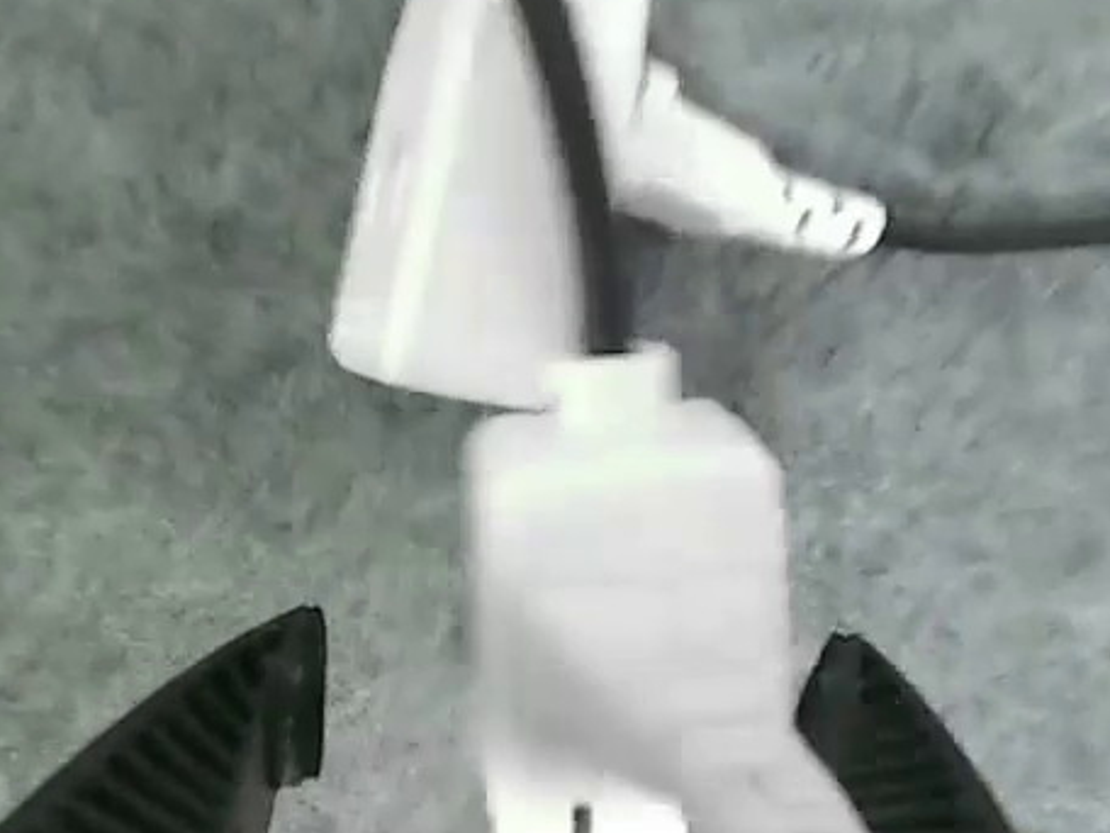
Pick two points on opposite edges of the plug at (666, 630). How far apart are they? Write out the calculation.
Physical size ≈ 3.2 cm
Endpoints: (477, 664), (786, 609)
Size in pixels = √((786 − 477)² + (664 − 609)²) = 314 px
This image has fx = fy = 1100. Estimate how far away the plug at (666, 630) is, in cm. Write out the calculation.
Depth = focal length × physical size / size in pixels = 1100 × 3.2 / 314 = 11.2 cm
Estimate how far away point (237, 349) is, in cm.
13.6
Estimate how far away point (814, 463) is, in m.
0.147
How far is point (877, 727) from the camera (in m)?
0.104
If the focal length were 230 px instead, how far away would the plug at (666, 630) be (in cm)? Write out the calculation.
Depth = focal length × physical size / size in pixels = 230 × 3.2 / 314 = 2.3 cm
